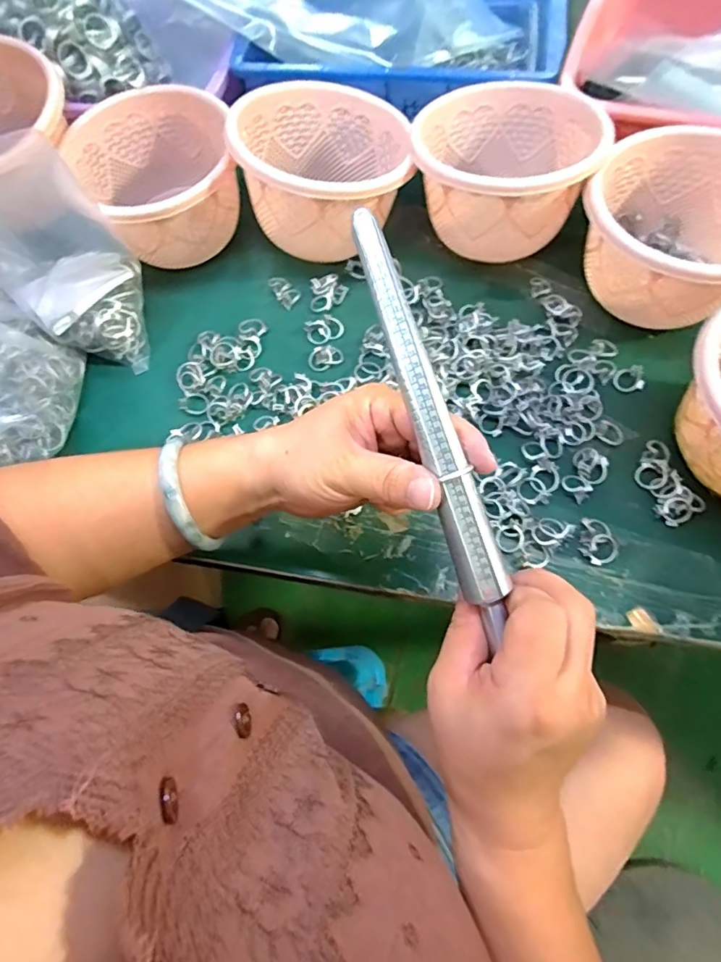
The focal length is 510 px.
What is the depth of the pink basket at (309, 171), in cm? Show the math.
Edge pixels: (230, 153), (413, 155)
Actual size ≈ 15.7 cm
Size in pixels = √((413 − 230)² + (155 − 153)²) = 183 px
Depth = focal length × actual size / size in pixels = 510 × 15.7 / 183 = 43.8 cm
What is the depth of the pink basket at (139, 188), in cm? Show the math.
Edge pixels: (167, 84), (166, 270)
Actual size ≈ 16.3 cm
Size in pixels = √((167 − 166)² + (270 − 84)²) = 186 px
Depth = focal length × actual size / size in pixels = 510 × 16.3 / 186 = 44.7 cm
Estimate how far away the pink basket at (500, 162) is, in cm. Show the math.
Edge pixels: (411, 144), (614, 144)
Actual size ≈ 16.9 cm
Size in pixels = 614 − 411 = 203 px
Depth = focal length × actual size / size in pixels = 510 × 16.9 / 203 = 42.5 cm
